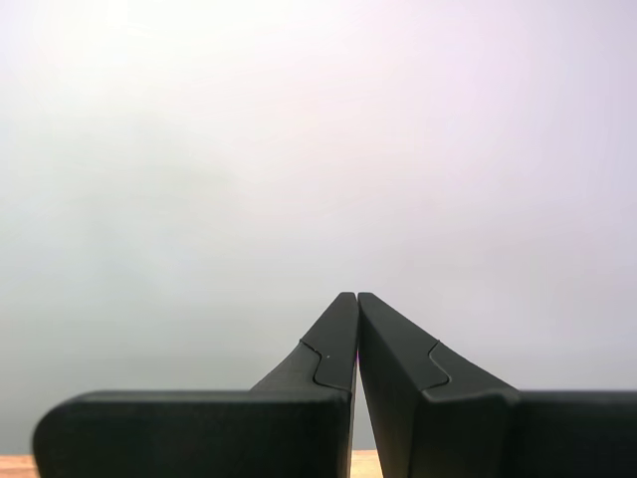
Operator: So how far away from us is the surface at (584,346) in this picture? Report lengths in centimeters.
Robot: Approximately 98.5 centimeters
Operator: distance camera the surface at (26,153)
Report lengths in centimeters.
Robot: Approximately 86.0 centimeters
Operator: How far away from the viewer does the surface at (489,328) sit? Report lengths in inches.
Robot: Approximately 38.4 inches
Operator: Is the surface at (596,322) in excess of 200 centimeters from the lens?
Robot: No
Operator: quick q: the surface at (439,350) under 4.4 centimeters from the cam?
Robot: No
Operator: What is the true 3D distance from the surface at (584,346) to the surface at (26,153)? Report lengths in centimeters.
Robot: Approximately 140.1 centimeters
